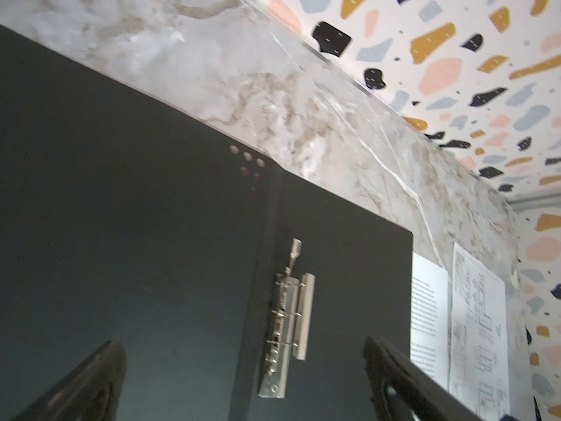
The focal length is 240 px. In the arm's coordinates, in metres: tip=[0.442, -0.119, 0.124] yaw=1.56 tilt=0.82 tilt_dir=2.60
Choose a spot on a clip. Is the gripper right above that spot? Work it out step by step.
Clip: pixel (287, 326)
Spot straight below the gripper: (178, 315)
Error right in the picture ≈ 0.098 m
Error up in the picture ≈ -0.015 m
Picture right, in the arm's axes = (cos(yaw), sin(yaw)) = (cos(1.56), sin(1.56)) = (0.011, 1.000)
Picture up, in the arm's axes = (-sin(yaw), cos(yaw)) = (-1.000, 0.011)
Move = error right × picture right + error up × picture up = 0.098 × (0.011, 1.000) + (-0.015) × (-1.000, 0.011) = (0.016, 0.098) m
Goal = tip + move = (0.442, -0.119) + (0.016, 0.098) = (0.458, -0.021) m
Distance to move = √(0.016² + 0.098²) = 0.099 m
Lined up (within 0.02 m)? 0.099 ≥ 0.02, so no
